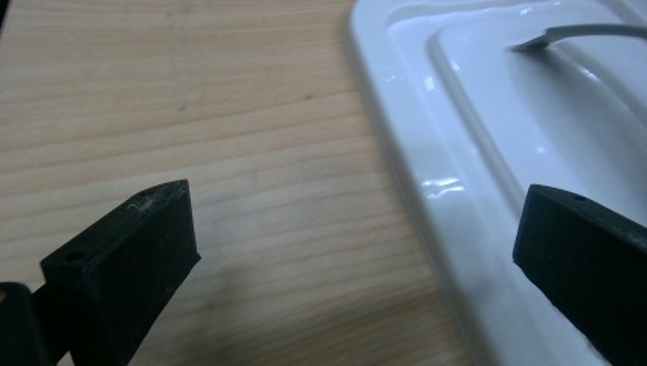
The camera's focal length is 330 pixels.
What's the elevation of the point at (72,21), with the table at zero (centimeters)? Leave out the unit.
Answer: 0.0
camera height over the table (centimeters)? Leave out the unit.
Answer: 11.3
